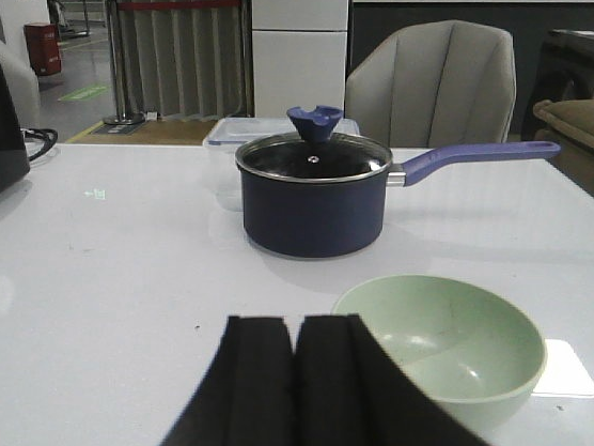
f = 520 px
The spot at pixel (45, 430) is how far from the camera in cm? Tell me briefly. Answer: Along the camera's viewing axis, the spot at pixel (45, 430) is 34.1 centimeters out.
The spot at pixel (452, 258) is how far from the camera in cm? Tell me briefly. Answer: Along the camera's viewing axis, the spot at pixel (452, 258) is 56.3 centimeters out.
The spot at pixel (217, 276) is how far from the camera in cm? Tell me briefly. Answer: Along the camera's viewing axis, the spot at pixel (217, 276) is 51.9 centimeters out.
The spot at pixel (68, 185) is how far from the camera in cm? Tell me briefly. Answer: Along the camera's viewing axis, the spot at pixel (68, 185) is 73.8 centimeters out.
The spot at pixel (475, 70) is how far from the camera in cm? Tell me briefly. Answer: Along the camera's viewing axis, the spot at pixel (475, 70) is 146.4 centimeters out.
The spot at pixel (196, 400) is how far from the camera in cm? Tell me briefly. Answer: Along the camera's viewing axis, the spot at pixel (196, 400) is 8.6 centimeters out.
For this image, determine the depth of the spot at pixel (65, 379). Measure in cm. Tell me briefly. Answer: The distance between the lens and the spot at pixel (65, 379) is 38.4 centimeters.
